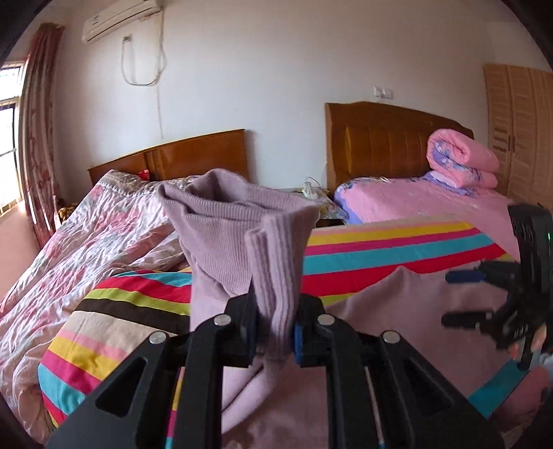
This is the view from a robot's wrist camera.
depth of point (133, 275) about 17.2 in
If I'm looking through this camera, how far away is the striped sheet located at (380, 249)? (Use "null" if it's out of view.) about 18.8 in
